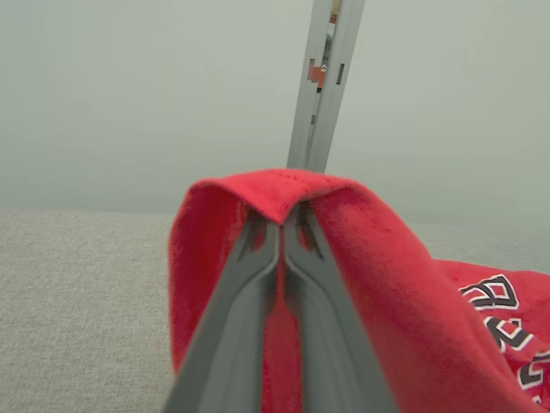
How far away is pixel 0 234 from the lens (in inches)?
12.94

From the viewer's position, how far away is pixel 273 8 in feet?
1.764

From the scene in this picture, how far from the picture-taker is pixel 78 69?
530 mm

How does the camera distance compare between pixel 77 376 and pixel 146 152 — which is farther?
pixel 146 152

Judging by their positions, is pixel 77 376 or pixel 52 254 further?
pixel 52 254

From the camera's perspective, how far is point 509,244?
44.1cm

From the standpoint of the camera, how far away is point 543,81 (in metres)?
0.664

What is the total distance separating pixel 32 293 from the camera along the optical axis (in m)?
0.271

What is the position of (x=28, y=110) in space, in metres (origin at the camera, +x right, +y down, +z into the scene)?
(-0.372, -0.145, 0.548)

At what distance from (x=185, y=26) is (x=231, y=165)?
23.7 centimetres

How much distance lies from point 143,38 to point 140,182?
0.781 feet

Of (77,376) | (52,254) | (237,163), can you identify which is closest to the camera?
(77,376)

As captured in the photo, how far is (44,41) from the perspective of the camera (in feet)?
1.637

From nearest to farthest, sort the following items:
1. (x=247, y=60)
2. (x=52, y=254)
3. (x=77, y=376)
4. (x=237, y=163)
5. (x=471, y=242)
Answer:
(x=77, y=376) < (x=52, y=254) < (x=471, y=242) < (x=247, y=60) < (x=237, y=163)

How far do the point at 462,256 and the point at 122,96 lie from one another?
51.3 centimetres

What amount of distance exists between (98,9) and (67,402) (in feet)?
1.606

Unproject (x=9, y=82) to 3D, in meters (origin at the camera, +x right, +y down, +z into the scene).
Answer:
(-0.384, -0.179, 0.519)

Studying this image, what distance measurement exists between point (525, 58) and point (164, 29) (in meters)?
0.605

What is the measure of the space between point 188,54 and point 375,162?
0.382 meters

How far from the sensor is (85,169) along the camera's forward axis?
0.616m

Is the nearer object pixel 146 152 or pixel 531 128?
pixel 146 152

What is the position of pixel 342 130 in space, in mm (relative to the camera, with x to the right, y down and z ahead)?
(120, -136, 656)

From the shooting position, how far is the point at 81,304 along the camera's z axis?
0.270m
